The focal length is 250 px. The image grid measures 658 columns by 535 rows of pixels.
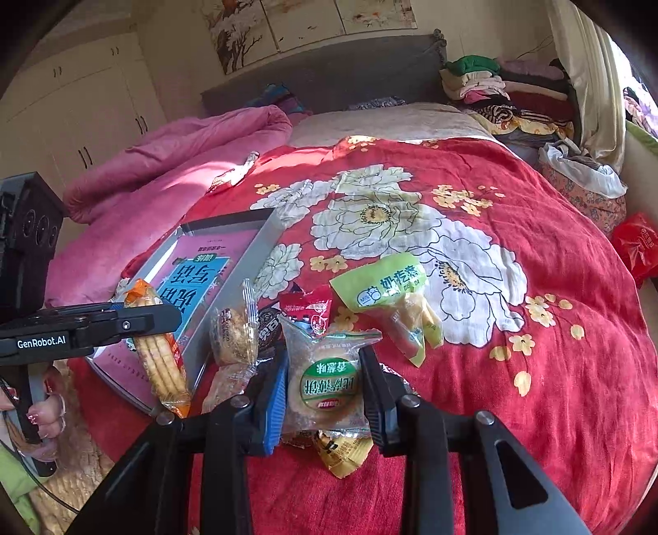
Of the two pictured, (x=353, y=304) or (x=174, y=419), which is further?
(x=353, y=304)

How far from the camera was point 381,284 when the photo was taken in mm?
187

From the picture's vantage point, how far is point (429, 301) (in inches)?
7.72

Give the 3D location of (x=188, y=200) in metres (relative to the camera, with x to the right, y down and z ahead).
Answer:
(-0.337, -0.214, 0.525)

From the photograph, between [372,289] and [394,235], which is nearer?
[372,289]

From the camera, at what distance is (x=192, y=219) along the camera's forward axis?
0.466m

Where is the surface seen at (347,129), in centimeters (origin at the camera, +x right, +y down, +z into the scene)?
(8.5, -62.3, 85.3)

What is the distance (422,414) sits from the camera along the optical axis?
0.069 meters

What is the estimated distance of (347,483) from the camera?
4.71 inches

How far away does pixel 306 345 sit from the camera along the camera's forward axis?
0.112 metres

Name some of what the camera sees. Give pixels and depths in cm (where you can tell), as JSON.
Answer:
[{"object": "red floral bedspread", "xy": [535, 371], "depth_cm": 12.4}, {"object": "green packet", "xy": [391, 296], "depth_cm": 18.2}, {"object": "red bag", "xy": [635, 247]}, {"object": "pink quilt", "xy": [173, 165], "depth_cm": 66.7}]

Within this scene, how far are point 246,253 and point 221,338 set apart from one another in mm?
127

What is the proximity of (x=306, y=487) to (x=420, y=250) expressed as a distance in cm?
21.8

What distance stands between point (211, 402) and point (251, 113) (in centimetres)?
100.9

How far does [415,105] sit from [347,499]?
173.5 centimetres

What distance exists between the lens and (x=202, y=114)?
1933 millimetres

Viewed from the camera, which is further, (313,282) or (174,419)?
(313,282)

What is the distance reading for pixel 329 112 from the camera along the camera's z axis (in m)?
1.539
